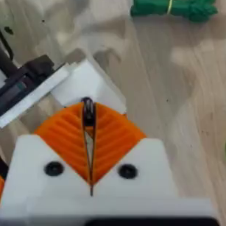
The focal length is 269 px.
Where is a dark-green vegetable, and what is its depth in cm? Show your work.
Location: (173, 6)
Edge pixels: (131, 6), (217, 9)
Size in the image = sqrt((217 - 131)^2 + (9 - 6)^2) = 86 px
True size ≈ 10.2 cm
Depth = focal length * true size / size in the image = 269 * 10.2 / 86 = 31.9 cm
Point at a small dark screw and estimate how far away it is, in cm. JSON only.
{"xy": [87, 111], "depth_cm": 19.7}
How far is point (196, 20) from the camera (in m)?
0.334
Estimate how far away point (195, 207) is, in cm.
10.2
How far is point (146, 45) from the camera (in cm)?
36.5
